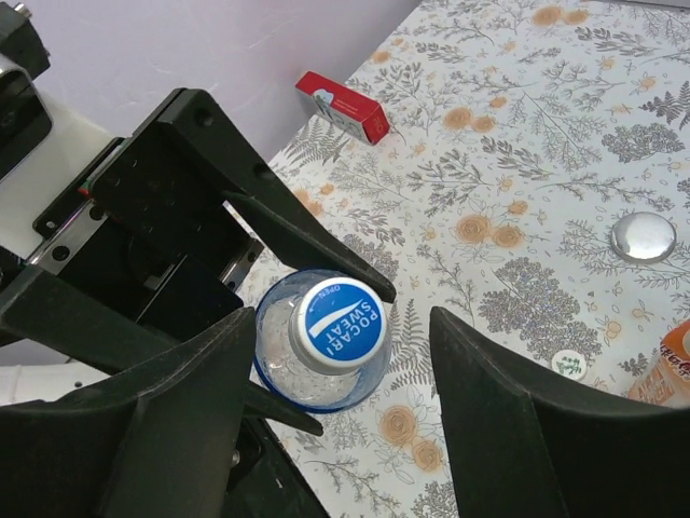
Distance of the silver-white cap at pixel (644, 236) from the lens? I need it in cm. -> approximately 40.4 cm
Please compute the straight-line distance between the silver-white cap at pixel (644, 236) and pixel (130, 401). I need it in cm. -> approximately 46.8 cm
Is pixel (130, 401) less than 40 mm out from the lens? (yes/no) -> no
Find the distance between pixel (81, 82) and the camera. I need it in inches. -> approximately 21.1 in
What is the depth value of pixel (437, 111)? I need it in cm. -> approximately 61.0 cm
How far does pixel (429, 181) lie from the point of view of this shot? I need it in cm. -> approximately 55.9 cm
